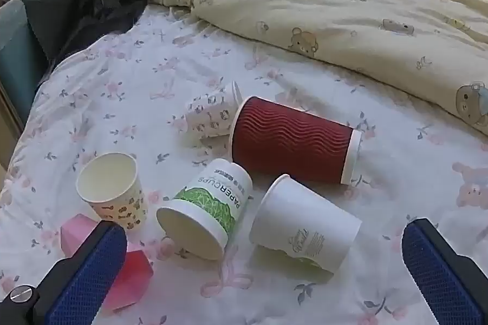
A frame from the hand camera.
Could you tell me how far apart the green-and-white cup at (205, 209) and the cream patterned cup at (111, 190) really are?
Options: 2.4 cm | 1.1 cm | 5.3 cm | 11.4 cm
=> 11.4 cm
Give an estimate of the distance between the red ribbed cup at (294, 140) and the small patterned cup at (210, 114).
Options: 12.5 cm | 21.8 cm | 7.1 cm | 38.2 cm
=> 12.5 cm
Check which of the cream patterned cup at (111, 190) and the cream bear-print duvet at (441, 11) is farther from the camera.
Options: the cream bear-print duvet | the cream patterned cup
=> the cream bear-print duvet
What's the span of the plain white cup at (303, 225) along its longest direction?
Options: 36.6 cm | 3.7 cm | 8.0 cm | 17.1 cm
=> 8.0 cm
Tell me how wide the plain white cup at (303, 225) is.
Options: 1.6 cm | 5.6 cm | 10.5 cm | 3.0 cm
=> 5.6 cm
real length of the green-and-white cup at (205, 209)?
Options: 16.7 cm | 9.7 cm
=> 9.7 cm
